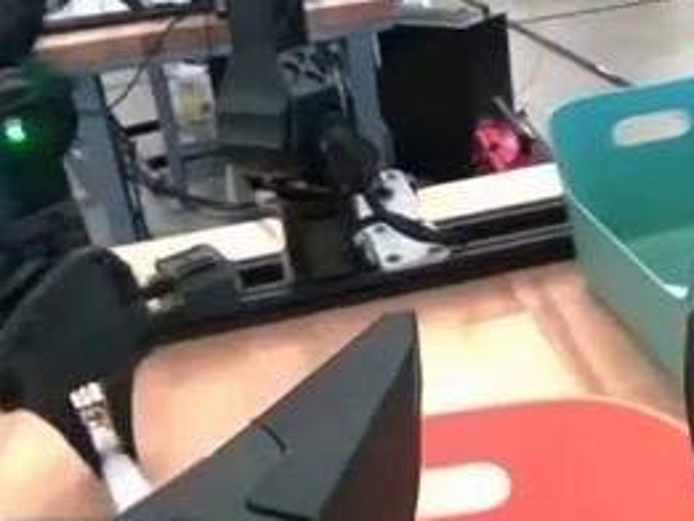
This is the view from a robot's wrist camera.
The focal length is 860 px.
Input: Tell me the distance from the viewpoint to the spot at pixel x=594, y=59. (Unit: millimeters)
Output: Approximately 3606 millimeters.
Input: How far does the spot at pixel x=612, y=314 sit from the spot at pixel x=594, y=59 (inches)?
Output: Approximately 130.5 inches.
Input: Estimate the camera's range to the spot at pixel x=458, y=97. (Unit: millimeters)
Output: Approximately 2424 millimeters.
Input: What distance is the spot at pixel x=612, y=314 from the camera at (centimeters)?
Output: Approximately 54.6 centimeters.
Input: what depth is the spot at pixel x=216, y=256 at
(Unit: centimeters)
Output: Approximately 48.7 centimeters.
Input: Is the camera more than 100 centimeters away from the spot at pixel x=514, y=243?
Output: No.
